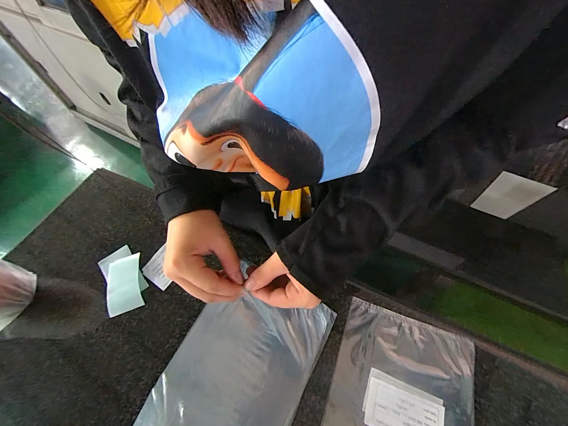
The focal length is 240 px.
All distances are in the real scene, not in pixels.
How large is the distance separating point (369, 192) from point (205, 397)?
0.374 metres

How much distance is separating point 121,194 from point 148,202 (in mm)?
72

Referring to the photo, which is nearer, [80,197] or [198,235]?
[198,235]

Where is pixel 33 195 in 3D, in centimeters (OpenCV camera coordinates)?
(-135.6, -9.5, 129.5)

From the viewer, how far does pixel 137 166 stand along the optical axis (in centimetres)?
145.3

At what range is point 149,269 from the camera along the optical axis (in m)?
0.448

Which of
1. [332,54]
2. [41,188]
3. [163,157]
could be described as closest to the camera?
[332,54]

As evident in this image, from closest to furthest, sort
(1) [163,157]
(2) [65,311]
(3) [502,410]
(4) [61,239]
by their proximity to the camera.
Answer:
(1) [163,157]
(3) [502,410]
(2) [65,311]
(4) [61,239]

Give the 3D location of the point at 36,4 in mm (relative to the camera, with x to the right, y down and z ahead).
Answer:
(-843, -711, 814)

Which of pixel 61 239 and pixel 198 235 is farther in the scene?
pixel 61 239

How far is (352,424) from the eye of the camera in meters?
0.339

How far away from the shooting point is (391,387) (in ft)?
1.177

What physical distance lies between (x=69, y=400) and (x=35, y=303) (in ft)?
0.606

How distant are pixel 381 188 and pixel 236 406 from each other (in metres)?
0.365

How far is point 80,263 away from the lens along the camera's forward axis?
457 mm

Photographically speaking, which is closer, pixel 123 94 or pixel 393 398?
pixel 123 94

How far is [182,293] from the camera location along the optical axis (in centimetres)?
42.7

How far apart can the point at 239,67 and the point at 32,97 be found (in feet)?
8.982

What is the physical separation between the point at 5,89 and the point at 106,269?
242.3 cm

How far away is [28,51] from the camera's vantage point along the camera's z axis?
4.138 ft

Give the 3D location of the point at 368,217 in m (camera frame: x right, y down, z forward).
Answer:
(0.077, 0.004, 0.216)

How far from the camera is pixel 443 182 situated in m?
0.209

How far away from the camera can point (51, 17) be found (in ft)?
2.781
